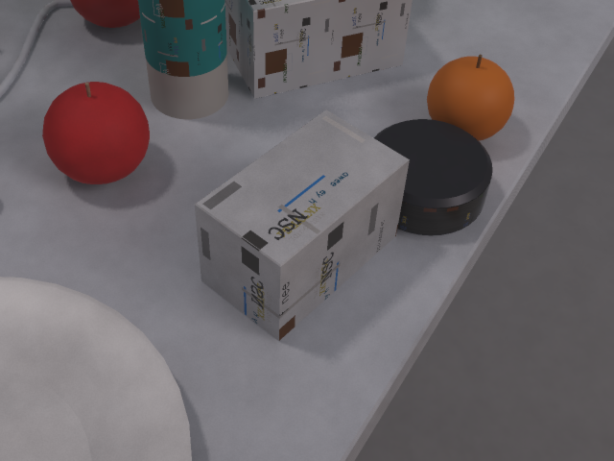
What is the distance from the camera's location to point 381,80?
67.2cm

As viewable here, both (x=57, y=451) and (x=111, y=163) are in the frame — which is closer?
(x=57, y=451)

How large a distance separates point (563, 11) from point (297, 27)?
27.1 centimetres

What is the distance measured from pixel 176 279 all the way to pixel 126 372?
0.081 metres

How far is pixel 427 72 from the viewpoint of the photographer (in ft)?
2.234

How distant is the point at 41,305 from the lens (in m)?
0.493

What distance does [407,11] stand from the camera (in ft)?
2.117

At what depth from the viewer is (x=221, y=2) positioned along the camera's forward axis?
0.580 meters

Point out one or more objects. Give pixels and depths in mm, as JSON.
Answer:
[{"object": "box", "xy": [299, 221], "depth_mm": 472}]

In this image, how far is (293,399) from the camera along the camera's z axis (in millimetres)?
478

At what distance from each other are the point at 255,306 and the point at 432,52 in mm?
309

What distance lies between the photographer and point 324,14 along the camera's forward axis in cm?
61.8

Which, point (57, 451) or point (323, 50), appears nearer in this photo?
point (57, 451)

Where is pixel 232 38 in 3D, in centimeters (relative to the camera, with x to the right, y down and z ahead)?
(-5.9, -15.1, 66.5)

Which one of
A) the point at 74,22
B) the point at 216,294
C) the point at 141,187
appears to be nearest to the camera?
the point at 216,294

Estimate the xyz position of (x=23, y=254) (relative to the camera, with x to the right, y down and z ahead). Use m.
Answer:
(-0.182, 0.016, 0.541)

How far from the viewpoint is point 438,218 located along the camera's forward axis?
0.547 m

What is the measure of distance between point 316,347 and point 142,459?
12.2 centimetres
